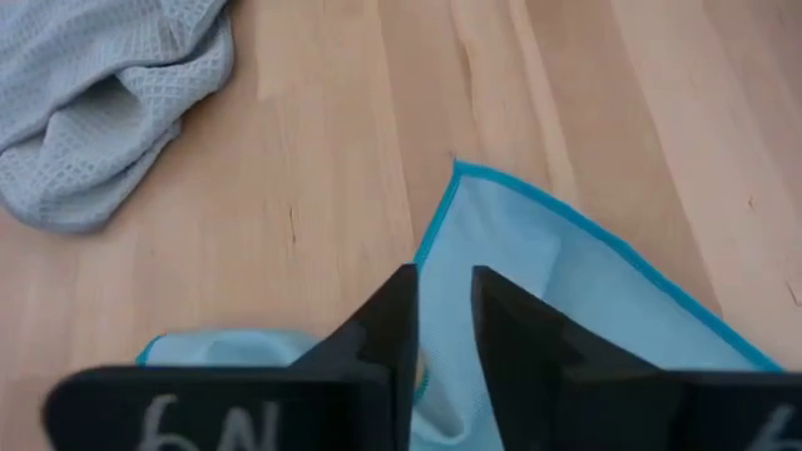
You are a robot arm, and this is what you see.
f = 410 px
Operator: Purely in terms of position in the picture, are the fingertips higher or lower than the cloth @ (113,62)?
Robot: lower
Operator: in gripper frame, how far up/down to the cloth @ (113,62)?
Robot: up by 6 centimeters
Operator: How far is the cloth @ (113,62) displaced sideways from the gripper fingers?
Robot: left by 22 centimeters
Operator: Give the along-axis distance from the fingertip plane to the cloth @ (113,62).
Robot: roughly 21 centimeters
